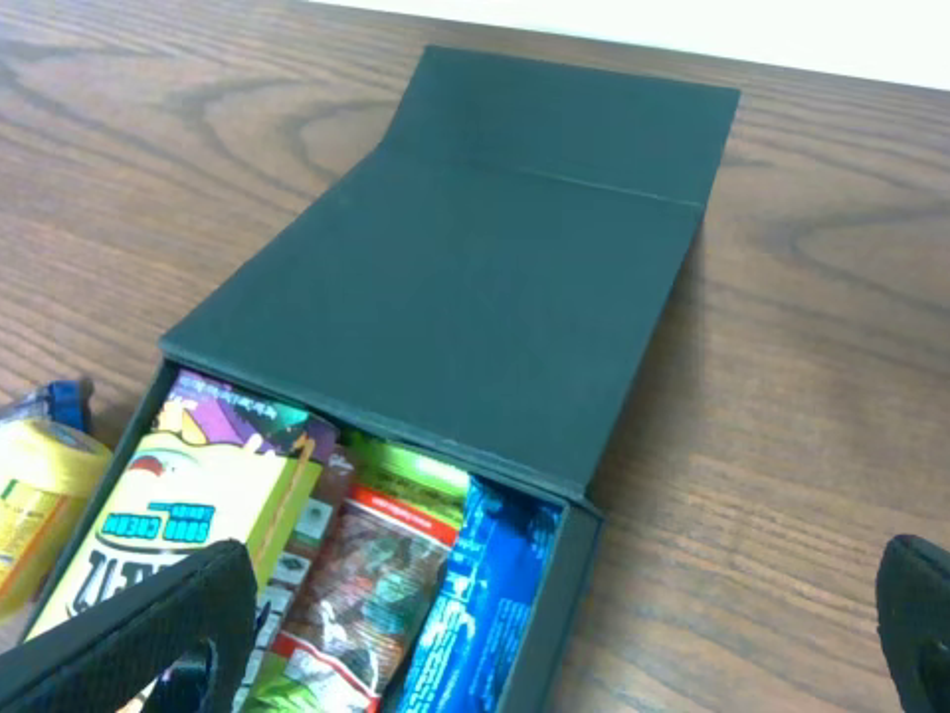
In the tool frame, the up-or-down offset from the tool line to the blue packet at pixel (475, 622) is 0.135 m down.
From where the picture was taken, the blue packet at pixel (475, 622) is about 0.259 m away.
The box at pixel (440, 313) is located 0.208 m from the end effector's fingertips.
Right now, the yellow can at pixel (4, 521) is 0.341 m from the gripper tips.
